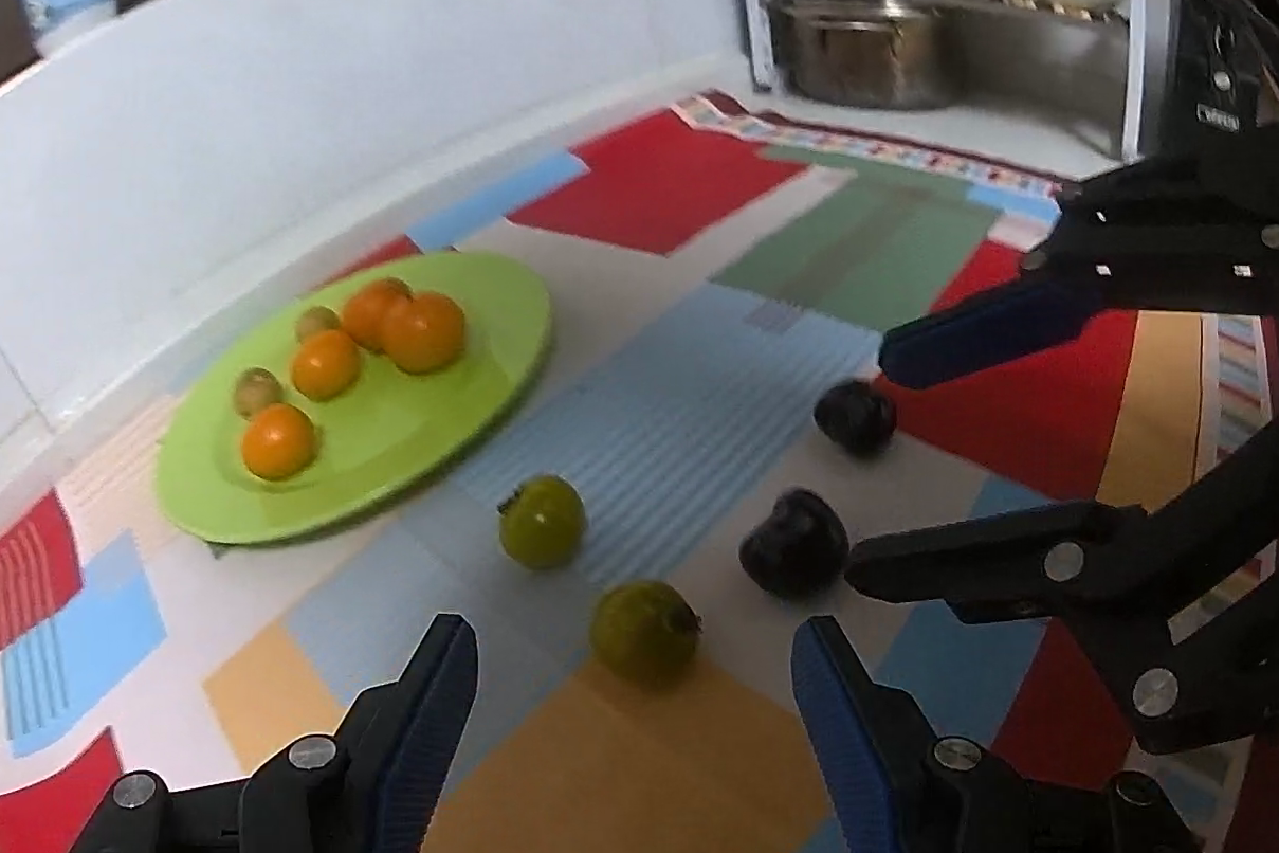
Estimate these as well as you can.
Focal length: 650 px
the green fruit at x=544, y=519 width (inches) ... 1.0
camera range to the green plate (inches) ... 10.7
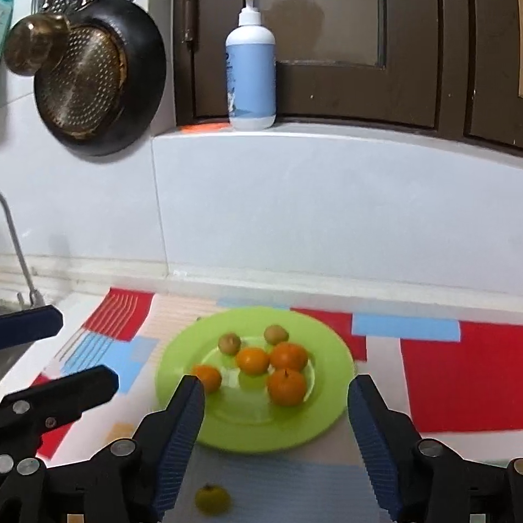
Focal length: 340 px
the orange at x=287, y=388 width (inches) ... 1.6
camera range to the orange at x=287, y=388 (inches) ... 12.7
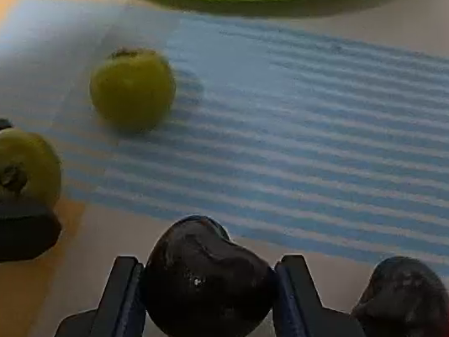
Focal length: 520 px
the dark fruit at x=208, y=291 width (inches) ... 1.1
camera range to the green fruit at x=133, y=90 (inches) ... 6.6
